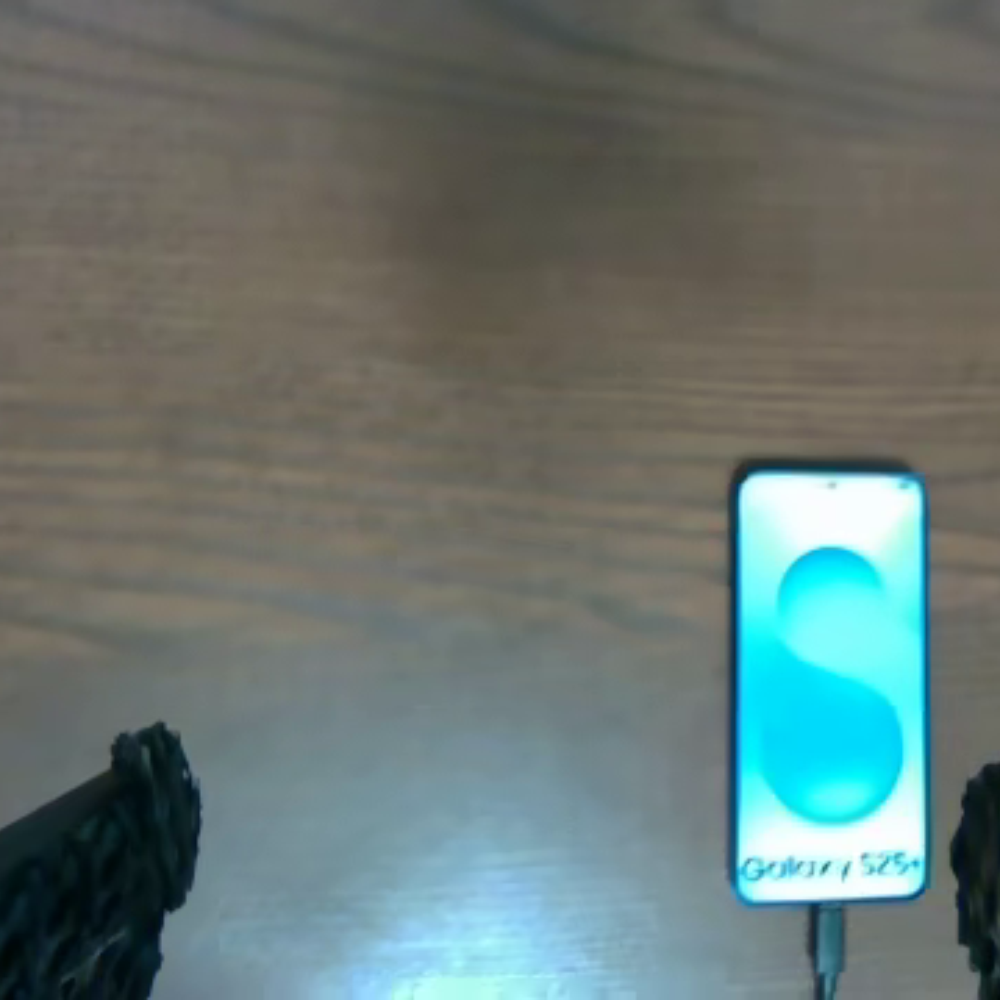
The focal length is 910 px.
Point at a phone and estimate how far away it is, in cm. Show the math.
Pixel: (826, 515)
Opposite edges: (830, 465), (830, 901)
Apparent size = 901 - 465 = 436 px
Real size ≈ 16.0 cm
Distance = focal length × real size / apparent size = 910 × 16.0 / 436 = 33.4 cm
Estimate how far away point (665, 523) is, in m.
0.335
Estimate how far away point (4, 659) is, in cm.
30.1
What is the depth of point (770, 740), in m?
0.328
